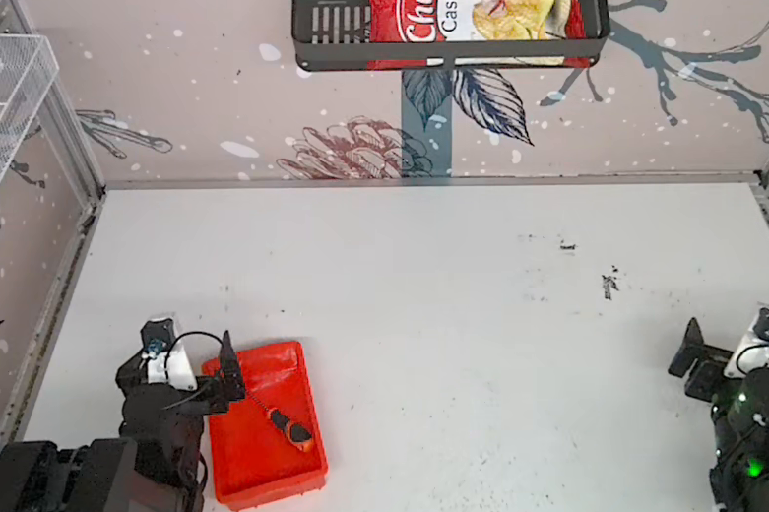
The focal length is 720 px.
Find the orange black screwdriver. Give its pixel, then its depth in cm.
(298, 435), 90.5 cm
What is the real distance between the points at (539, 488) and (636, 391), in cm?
20.5
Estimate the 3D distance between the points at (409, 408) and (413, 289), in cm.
20.3
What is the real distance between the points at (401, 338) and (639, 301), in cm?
36.7
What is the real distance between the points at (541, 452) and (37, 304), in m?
0.801
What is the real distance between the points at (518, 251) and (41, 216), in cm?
75.6
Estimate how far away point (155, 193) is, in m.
1.252
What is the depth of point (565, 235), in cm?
116.1
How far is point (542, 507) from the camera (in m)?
0.882
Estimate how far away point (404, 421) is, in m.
0.951
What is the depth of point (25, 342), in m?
1.093
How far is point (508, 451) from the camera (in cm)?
92.8
